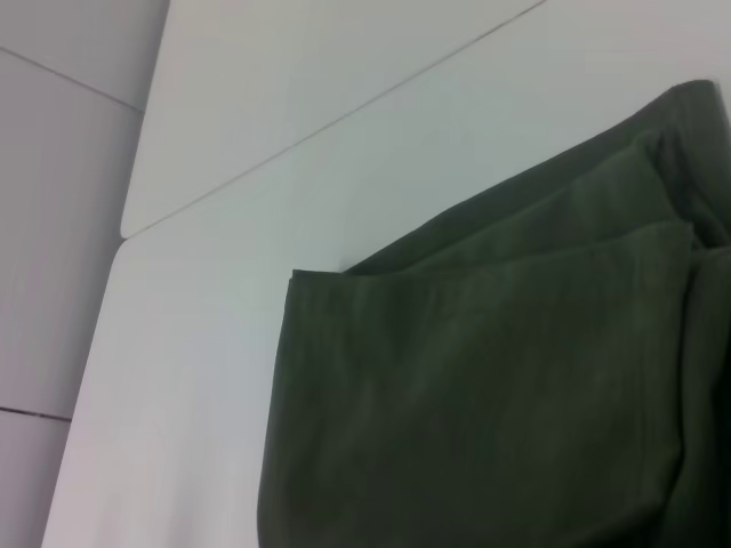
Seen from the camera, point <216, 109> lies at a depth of 0.699 meters.
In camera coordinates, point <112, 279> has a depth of 0.798 meters.
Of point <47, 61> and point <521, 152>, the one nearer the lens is point <521, 152>.
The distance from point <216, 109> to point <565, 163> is 0.468 meters.
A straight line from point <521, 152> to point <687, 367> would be 0.145 meters long.
